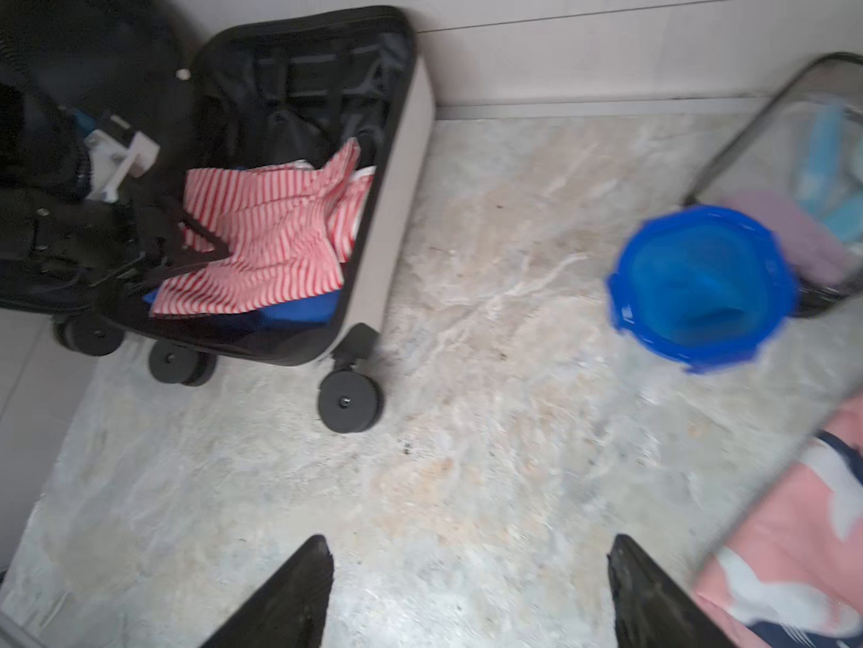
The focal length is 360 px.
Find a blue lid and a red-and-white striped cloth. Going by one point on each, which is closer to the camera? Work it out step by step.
Blue lid: pixel (701, 284), depth: about 22.2 cm
Red-and-white striped cloth: pixel (305, 230), depth: about 37.1 cm
Depths: 22.2 < 37.1
Closer: blue lid
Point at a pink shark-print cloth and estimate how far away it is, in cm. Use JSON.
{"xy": [859, 559], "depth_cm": 26.5}
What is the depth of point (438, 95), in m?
0.48
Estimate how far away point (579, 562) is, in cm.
30.8
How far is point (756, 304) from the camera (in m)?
0.19
